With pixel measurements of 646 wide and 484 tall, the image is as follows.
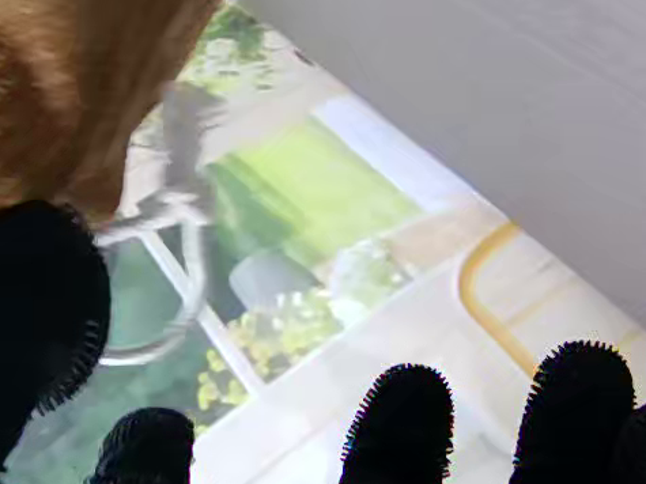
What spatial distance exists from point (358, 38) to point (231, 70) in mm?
154

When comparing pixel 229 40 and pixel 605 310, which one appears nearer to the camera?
pixel 605 310

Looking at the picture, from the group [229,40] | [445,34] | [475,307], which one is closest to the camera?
[445,34]

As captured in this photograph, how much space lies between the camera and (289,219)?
21.69 inches

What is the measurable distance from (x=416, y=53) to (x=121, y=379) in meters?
0.29

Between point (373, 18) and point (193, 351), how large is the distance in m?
0.26

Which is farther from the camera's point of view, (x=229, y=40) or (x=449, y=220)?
(x=229, y=40)

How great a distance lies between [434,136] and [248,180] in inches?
5.72

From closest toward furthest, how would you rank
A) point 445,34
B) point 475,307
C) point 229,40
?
1. point 445,34
2. point 475,307
3. point 229,40

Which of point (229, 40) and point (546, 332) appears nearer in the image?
point (546, 332)

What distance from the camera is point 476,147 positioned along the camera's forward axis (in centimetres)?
49.1

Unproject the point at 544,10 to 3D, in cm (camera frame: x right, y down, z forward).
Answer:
(9.5, -10.0, 33.1)

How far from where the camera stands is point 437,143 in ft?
1.80

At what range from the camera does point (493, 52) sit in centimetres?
39.2

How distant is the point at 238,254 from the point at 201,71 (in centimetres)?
21.1

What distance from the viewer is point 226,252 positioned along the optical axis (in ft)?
1.78

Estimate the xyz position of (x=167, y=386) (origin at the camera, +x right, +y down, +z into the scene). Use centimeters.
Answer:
(-10.6, 9.8, 49.9)

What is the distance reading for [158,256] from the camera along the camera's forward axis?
0.55 metres

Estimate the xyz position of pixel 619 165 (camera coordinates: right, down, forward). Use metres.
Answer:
(0.140, -0.036, 0.363)

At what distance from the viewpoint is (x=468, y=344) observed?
0.47 metres

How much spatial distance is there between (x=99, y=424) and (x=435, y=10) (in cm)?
33.9

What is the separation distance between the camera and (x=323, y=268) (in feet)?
1.71

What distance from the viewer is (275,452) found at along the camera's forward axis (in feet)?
1.53
